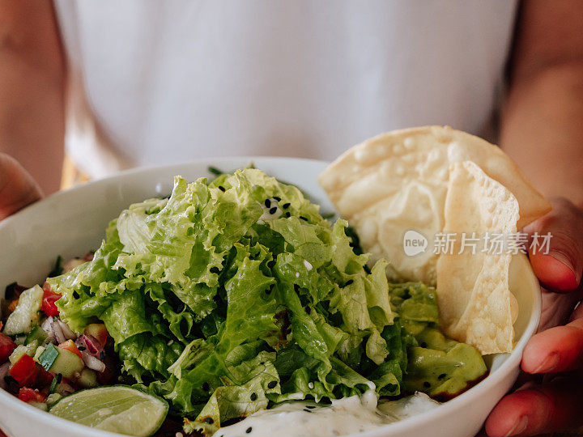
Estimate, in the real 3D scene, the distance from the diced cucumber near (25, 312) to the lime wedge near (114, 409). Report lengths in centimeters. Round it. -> 7 centimeters
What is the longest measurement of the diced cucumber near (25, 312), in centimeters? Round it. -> 2 centimeters
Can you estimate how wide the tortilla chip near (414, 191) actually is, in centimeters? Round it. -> 8 centimeters
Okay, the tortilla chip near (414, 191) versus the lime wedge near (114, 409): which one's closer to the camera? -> the lime wedge
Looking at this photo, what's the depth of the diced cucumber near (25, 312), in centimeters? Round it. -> 36 centimeters
